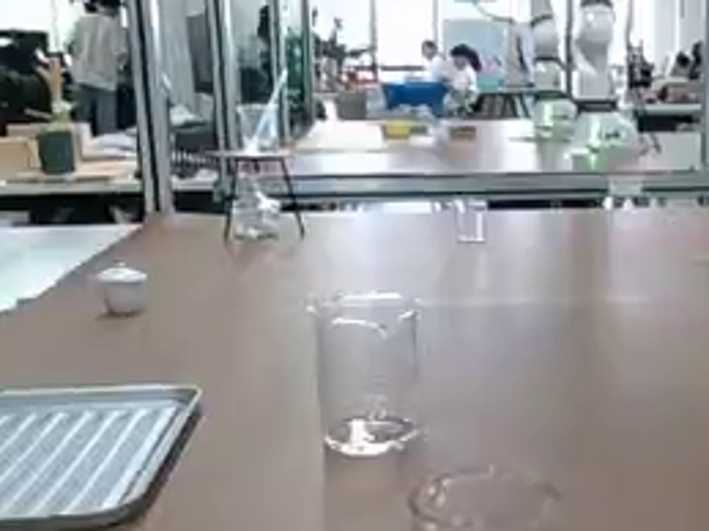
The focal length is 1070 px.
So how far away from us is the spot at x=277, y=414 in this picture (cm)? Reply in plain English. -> From the lens, the spot at x=277, y=414 is about 83.1 centimeters away.
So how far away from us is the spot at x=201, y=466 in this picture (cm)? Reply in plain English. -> From the lens, the spot at x=201, y=466 is about 73.5 centimeters away.
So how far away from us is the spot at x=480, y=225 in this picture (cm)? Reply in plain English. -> From the lens, the spot at x=480, y=225 is about 174.1 centimeters away.
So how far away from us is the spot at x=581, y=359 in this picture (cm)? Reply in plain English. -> From the lens, the spot at x=581, y=359 is about 92.6 centimeters away.
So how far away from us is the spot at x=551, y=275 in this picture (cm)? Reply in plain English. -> From the lens, the spot at x=551, y=275 is about 131.0 centimeters away.
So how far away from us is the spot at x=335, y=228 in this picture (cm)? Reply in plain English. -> From the lens, the spot at x=335, y=228 is about 176.1 centimeters away.
